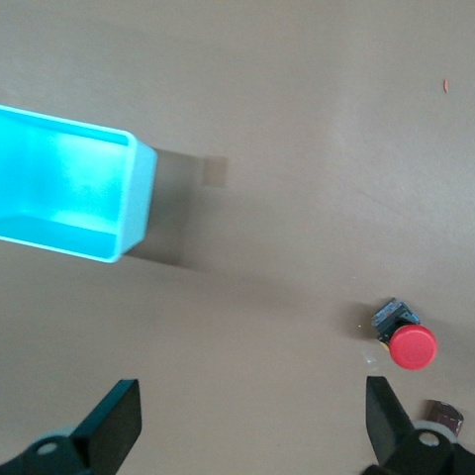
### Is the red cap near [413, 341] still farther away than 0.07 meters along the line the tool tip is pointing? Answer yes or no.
Yes

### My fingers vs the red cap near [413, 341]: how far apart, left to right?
Roughly 11.9 centimeters to the right for the red cap near [413, 341].

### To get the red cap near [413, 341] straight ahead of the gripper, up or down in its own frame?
To aim directly at the red cap near [413, 341], the end effector must shift, in its own frame, down.

